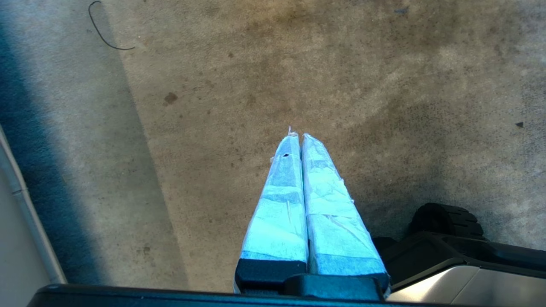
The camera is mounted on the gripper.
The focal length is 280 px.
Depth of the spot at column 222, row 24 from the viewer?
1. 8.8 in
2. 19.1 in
2.
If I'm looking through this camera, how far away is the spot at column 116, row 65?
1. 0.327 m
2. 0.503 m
2.
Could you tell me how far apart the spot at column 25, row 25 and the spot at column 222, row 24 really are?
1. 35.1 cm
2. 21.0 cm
1.
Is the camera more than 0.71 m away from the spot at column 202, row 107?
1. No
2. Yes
1.
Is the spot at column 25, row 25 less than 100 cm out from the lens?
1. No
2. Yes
2.
